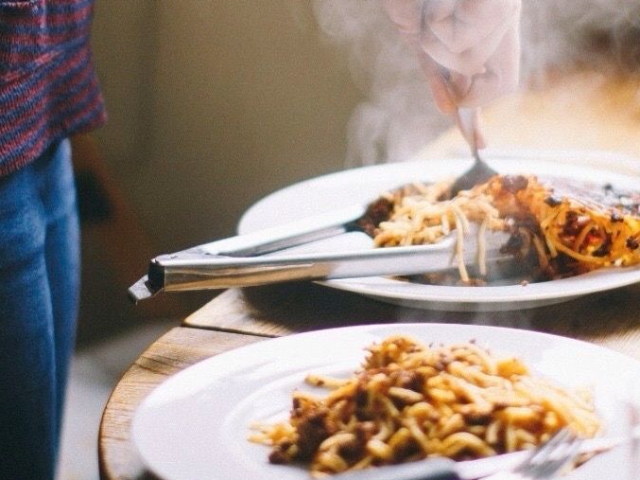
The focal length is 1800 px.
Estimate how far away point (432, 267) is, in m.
0.947
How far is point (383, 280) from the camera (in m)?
0.939
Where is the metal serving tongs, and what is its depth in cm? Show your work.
Location: (300, 265)
Endpoints: (129, 291), (507, 240)
Size in the image = sqrt((507 - 129)^2 + (291 - 240)^2) = 381 px
Actual size: about 19.8 cm
Depth = focal length * actual size / size in the image = 1800 * 19.8 / 381 = 93.5 cm
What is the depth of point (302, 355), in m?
0.862
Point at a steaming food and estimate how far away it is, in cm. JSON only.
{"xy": [542, 226], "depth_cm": 97.6}
